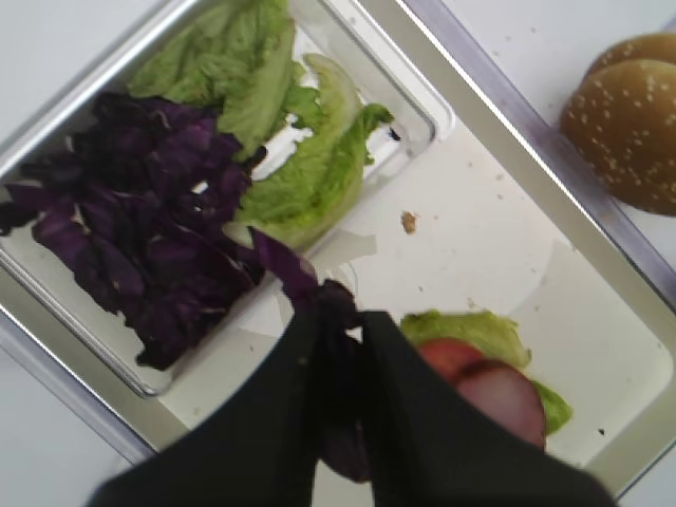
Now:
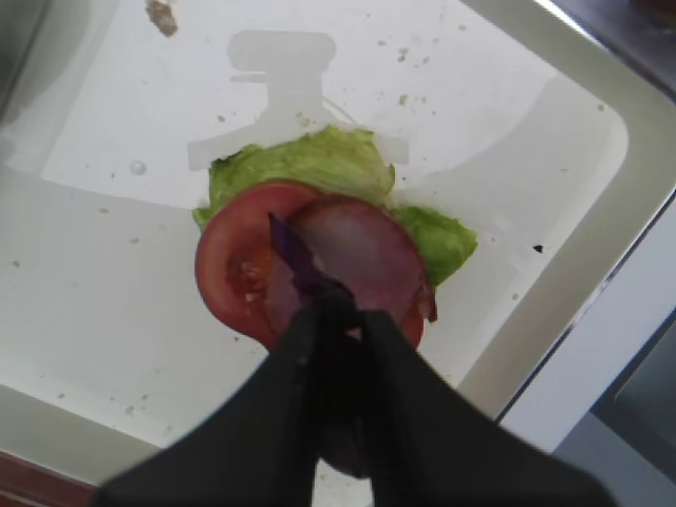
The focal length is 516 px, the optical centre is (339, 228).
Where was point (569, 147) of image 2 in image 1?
[633, 365]
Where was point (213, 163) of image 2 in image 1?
[408, 315]
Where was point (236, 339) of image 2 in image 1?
hidden
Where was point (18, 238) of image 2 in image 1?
[264, 331]
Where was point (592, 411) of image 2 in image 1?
out of view
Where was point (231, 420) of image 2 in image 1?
on the gripper
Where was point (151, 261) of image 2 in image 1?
hidden
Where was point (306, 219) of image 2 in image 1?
[481, 371]
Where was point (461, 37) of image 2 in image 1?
[579, 279]
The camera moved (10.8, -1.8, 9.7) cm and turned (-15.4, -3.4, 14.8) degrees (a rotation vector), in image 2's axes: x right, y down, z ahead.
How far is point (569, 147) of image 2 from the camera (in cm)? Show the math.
Match in image 1: (633, 365)
Lens distortion: small
With the camera's turn undone = (633, 365) rotated by (15.4, 3.4, -14.8) degrees = (678, 143)
Shift in x = 678 − 569 = 109 px
Pixels from centre = 678 − 339 = 339 px
Depth = (focal length × move right − pixels from centre × move ahead) / shift = (516 × 10.8 − 339 × 9.7) / 109 = (5572.8 − 3288.3) / 109 = 2284.5 / 109 = 21.0 cm
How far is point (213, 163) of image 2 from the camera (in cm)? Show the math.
Match in image 1: (408, 315)
Lens distortion: small
With the camera's turn undone = (408, 315) rotated by (15.4, 3.4, -14.8) degrees = (441, 152)
Shift in x = 441 − 213 = 228 px
Pixels from centre = 441 − 339 = 102 px
Depth = (focal length × move right − pixels from centre × move ahead) / shift = (516 × 10.8 − 102 × 9.7) / 228 = (5572.8 − 989.4) / 228 = 4583.4 / 228 = 20.1 cm
